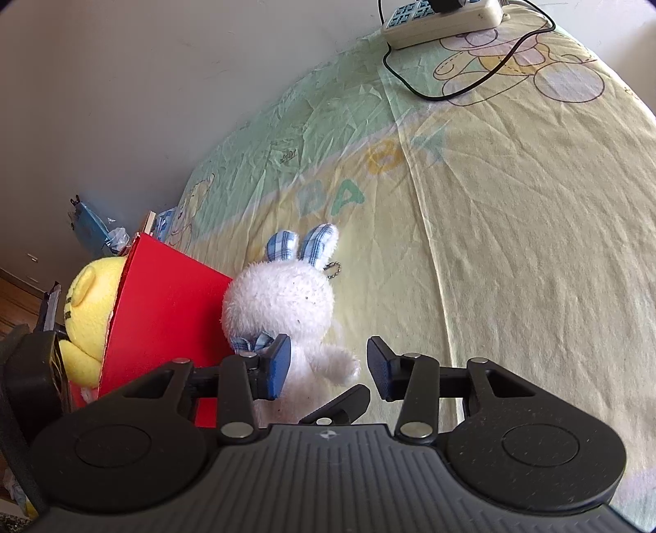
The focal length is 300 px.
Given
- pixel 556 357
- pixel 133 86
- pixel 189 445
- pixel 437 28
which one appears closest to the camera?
pixel 189 445

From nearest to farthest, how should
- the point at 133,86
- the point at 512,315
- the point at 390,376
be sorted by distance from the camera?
the point at 390,376, the point at 512,315, the point at 133,86

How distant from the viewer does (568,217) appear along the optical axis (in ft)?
0.458

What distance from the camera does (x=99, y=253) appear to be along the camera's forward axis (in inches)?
35.00

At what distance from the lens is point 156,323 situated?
215mm

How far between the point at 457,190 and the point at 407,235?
0.162 ft

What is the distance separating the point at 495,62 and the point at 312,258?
265 millimetres

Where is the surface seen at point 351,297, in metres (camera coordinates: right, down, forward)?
(0.016, 0.023, 0.224)

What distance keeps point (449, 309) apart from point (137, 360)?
0.733 ft

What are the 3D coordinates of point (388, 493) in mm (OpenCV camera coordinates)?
(10, 37, 39)

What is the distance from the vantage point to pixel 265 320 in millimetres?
178

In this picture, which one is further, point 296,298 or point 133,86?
point 133,86

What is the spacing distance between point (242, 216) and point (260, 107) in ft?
1.028

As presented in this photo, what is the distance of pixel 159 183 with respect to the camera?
0.758 metres

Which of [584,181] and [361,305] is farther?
[361,305]

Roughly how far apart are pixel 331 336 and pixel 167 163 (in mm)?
716

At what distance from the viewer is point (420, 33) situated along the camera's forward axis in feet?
0.960

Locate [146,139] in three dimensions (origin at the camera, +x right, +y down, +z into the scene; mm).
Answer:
(-456, -317, 617)

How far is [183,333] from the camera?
234mm

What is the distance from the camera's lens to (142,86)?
0.483 metres

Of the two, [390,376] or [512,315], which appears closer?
[390,376]

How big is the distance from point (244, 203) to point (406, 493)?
412mm

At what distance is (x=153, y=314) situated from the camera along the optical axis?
21.5 centimetres
